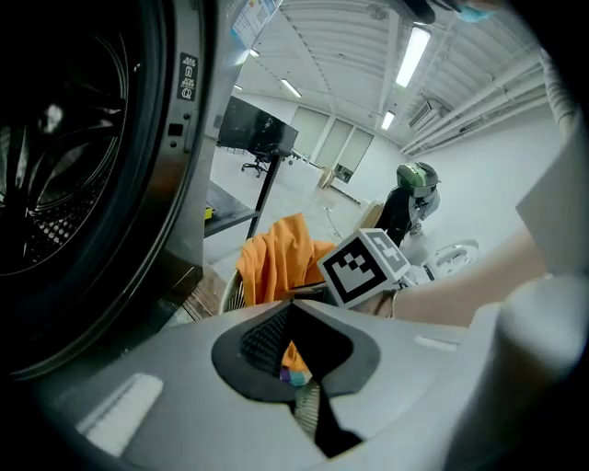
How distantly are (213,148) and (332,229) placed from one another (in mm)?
1999

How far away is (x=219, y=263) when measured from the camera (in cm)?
86.1

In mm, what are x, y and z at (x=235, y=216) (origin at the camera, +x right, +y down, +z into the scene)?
(-303, -93, 716)

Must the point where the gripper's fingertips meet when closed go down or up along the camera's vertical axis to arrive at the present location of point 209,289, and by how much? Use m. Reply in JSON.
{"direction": "down", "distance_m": 0.139}

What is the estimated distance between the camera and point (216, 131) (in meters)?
0.178

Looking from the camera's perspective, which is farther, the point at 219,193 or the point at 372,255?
the point at 219,193

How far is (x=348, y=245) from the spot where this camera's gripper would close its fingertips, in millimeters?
76

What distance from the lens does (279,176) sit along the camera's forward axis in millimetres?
2966

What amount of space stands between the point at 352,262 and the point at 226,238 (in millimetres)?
1101

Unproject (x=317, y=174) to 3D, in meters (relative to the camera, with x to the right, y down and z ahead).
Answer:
(0.550, -1.276, 2.813)

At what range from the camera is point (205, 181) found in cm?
22.5

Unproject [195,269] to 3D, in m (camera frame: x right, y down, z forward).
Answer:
(-0.272, 0.103, 0.344)

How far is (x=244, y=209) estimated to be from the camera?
0.810 meters

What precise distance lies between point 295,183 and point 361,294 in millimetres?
3073

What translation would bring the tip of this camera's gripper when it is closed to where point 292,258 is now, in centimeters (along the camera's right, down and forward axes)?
(-0.6, -0.4, 16.9)

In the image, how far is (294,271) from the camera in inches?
11.01

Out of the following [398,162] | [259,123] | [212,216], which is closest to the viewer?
[259,123]

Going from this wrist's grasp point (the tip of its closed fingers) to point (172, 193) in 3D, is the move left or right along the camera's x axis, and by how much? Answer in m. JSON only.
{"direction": "left", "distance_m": 0.186}

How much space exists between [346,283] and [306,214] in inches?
78.24

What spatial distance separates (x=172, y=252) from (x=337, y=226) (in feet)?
7.313

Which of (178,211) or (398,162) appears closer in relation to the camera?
(178,211)

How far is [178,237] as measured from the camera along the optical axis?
221 millimetres

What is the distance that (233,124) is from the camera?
0.328 meters

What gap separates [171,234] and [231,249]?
0.844 metres

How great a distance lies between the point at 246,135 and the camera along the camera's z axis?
39.4 cm

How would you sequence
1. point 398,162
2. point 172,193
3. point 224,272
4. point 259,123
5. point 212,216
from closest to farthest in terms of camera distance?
point 172,193 → point 259,123 → point 212,216 → point 224,272 → point 398,162
